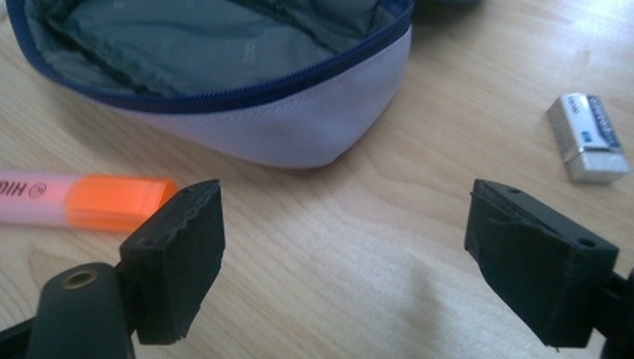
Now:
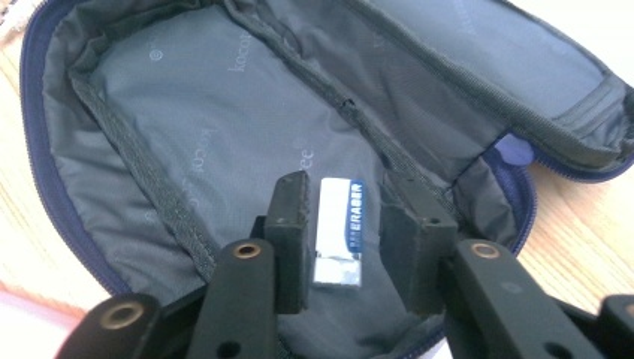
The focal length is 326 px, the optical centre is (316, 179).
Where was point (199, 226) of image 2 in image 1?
[168, 91]
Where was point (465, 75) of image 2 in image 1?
out of view
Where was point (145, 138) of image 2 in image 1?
[116, 50]
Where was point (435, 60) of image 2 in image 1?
out of view
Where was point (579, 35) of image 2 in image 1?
out of view
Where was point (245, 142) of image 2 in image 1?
[200, 43]
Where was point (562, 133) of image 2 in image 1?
out of view
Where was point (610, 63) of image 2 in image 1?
out of view
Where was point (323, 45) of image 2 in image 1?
out of view
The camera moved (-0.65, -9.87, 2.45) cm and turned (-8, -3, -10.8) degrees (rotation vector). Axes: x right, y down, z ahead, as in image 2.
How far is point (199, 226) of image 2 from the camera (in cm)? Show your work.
Match in image 1: (168, 91)
Lens distortion: small
Without the rotation = (168, 91) rotated by (8, 3, 10.8) degrees = (205, 17)
Shift in y = 17 - 226 = -209 px
Pixels from centre = 17 - 179 = -162 px
Depth = (focal length * move down - pixels from centre * move ahead) / shift = (326 * (-9.87) - (-162) * 2.45) / (-209) = (-3217.62 - (-396.9)) / (-209) = -2820.72 / (-209) = 13.5 cm
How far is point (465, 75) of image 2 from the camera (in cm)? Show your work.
Match in image 1: out of view, so can't triangulate
Estimated depth: about 12.6 cm
